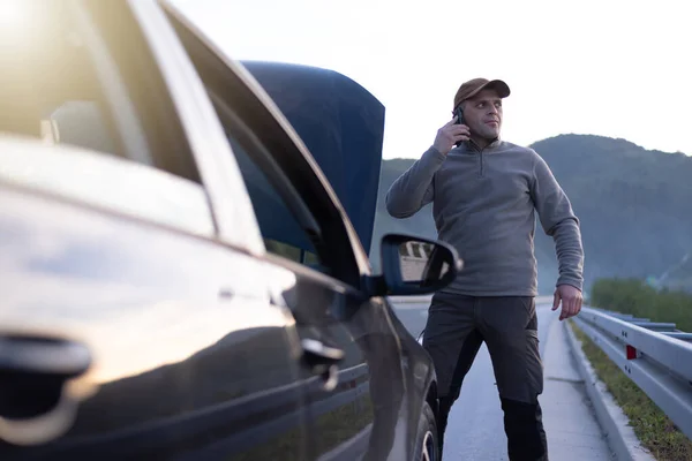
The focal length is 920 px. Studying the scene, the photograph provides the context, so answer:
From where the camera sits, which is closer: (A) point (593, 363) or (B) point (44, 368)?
(B) point (44, 368)

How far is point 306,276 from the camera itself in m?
1.94

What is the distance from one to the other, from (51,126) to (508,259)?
3.34 meters

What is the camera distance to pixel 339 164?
13.5 ft

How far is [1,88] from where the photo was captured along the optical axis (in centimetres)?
123

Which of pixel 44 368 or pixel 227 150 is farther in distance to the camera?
pixel 227 150

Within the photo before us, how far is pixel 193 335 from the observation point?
118cm

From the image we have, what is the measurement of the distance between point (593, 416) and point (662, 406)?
3.55 metres

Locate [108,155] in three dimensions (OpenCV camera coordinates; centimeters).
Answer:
(-35, -11, 134)

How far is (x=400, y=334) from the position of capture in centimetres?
295

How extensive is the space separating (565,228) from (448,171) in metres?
0.68

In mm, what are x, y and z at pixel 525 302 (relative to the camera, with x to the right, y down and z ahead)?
(899, 361, 4590)

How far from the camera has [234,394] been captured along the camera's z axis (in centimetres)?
129

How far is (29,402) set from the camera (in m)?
0.83

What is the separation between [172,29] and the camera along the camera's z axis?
1704 millimetres

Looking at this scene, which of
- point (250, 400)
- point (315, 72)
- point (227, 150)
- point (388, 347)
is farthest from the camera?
point (315, 72)

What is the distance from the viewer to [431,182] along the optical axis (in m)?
4.95

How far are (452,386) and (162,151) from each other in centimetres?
344

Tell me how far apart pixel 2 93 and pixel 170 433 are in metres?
0.52

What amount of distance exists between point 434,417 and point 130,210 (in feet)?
7.50

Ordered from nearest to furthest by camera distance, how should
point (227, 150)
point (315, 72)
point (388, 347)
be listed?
point (227, 150)
point (388, 347)
point (315, 72)

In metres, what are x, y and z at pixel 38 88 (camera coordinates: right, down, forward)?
(-0.48, -0.22, 1.43)

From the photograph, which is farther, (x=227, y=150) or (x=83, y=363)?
(x=227, y=150)
